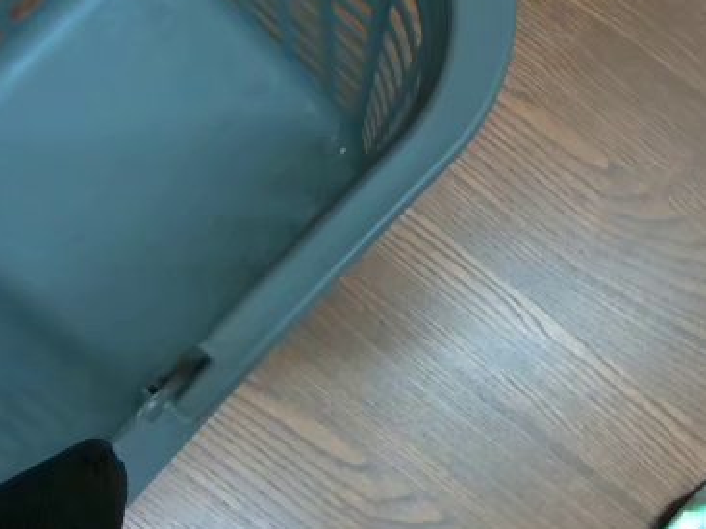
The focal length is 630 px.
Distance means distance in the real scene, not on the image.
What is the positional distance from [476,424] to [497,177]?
182 millimetres

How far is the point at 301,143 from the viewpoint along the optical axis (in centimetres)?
45.5

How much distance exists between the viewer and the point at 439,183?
0.46 metres

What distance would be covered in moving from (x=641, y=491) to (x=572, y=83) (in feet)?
1.02

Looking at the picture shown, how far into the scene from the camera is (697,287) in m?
0.44

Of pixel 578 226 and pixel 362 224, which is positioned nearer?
pixel 362 224

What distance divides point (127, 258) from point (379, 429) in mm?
211

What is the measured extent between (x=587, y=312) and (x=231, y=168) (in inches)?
10.93

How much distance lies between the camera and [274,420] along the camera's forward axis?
0.46m

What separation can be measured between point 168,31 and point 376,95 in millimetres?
191

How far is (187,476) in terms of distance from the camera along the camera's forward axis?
1.502 ft

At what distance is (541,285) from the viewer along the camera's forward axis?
44.9 centimetres

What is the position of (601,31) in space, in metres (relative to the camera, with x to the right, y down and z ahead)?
(0.190, -0.180, 0.454)

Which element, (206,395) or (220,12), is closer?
(206,395)

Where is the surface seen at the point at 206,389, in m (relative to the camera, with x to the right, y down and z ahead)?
(-0.039, 0.034, 0.180)

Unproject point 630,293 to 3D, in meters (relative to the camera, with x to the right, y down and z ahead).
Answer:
(0.208, 0.022, 0.445)

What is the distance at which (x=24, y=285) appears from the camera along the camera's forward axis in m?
0.46

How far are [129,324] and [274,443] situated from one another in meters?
0.13

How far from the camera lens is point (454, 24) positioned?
18.1 centimetres

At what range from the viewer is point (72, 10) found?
0.46m

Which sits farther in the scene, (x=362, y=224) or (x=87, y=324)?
(x=87, y=324)
